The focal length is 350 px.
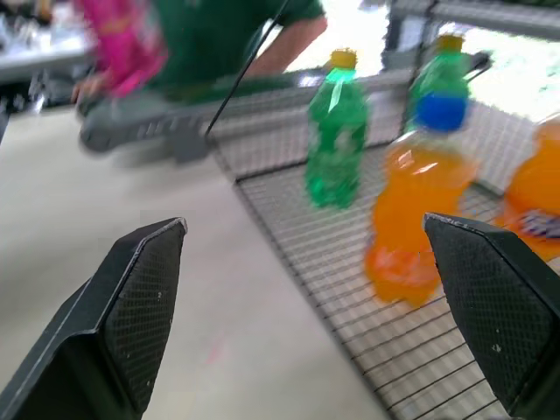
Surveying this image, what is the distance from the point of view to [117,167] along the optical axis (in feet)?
1.486

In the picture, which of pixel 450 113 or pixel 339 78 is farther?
pixel 339 78

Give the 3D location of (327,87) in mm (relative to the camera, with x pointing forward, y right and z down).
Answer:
(326, 50, -115)

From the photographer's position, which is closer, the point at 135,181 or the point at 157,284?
the point at 157,284

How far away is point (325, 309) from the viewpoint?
0.273 metres

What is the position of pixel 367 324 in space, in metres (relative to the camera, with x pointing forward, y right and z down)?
(0.261, 0.071, 0.088)

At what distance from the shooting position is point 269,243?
0.335m

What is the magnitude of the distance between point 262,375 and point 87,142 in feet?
1.043

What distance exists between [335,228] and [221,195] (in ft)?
0.451

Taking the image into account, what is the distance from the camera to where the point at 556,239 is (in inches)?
11.36

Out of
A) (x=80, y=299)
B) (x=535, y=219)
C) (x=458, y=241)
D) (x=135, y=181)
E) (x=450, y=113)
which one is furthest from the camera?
(x=135, y=181)

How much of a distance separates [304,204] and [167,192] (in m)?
0.162

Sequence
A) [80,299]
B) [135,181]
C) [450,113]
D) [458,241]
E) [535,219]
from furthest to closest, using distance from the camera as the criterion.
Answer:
[135,181] → [535,219] → [450,113] → [458,241] → [80,299]

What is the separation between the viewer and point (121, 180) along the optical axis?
429 millimetres

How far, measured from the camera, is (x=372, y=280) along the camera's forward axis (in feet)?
0.914

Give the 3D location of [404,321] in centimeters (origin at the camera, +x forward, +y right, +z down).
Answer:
(26.1, 9.9, 8.6)

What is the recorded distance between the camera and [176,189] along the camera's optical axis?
1.349 feet

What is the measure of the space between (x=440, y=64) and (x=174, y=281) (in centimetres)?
36.6

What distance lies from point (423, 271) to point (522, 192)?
0.373 feet

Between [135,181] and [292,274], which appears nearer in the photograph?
[292,274]

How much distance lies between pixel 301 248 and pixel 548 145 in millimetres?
211

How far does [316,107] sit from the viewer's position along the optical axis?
33.3cm

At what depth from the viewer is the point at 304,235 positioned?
34.2 cm
